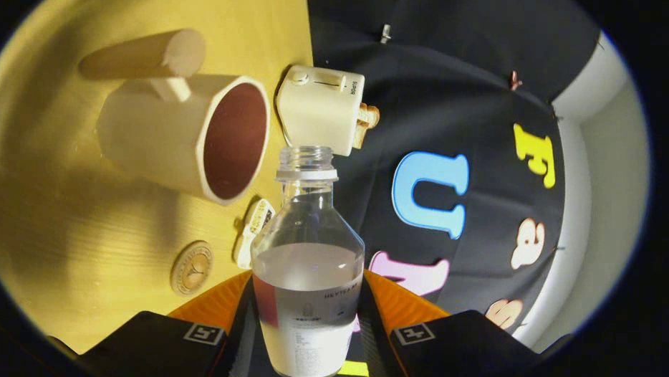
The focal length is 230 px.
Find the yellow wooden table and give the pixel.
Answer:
(63, 208)

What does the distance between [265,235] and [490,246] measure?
92.1 centimetres

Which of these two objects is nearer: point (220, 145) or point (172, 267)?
point (220, 145)

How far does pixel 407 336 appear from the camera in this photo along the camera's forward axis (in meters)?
0.067

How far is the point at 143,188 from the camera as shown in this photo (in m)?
0.153

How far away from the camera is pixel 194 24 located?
0.153 metres

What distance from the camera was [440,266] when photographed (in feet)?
2.342

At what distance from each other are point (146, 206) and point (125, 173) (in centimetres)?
4.2

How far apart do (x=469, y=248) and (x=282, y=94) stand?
2.676ft

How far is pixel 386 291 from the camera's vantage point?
113mm

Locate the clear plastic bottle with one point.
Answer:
(306, 266)

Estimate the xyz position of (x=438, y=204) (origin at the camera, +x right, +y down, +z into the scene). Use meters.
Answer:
(0.363, 0.068, 0.766)

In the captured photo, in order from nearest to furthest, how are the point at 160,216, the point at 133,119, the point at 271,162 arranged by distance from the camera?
the point at 133,119
the point at 160,216
the point at 271,162

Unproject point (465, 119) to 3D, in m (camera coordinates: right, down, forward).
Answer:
(0.570, -0.326, 0.858)

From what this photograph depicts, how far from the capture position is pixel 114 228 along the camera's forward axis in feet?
0.399

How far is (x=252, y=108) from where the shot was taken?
0.134 meters

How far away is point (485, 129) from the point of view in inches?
33.55

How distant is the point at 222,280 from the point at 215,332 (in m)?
0.309

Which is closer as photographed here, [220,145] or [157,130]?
[157,130]
